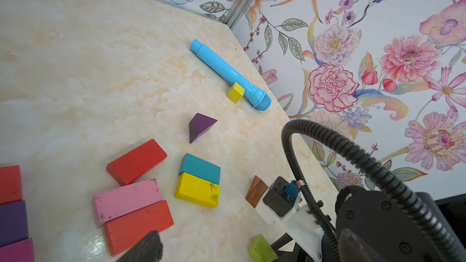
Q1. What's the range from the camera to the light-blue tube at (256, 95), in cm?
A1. About 46.6 centimetres.

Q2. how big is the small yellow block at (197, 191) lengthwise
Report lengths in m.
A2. About 0.061 metres.

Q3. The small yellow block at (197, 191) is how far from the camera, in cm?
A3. About 25.4 centimetres.

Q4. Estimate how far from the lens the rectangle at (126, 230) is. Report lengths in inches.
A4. About 7.2 inches.

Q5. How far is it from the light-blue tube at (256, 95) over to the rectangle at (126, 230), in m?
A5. About 0.366 metres.

